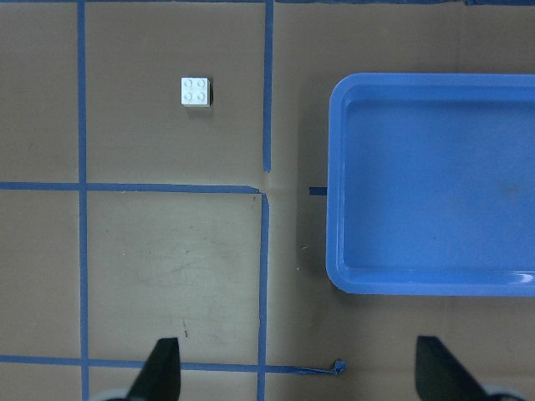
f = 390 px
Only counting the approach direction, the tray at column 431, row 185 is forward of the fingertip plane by 342 millimeters.
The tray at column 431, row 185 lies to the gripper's right.
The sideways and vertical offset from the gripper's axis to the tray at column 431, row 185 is 191 millimeters right and 40 millimeters up.
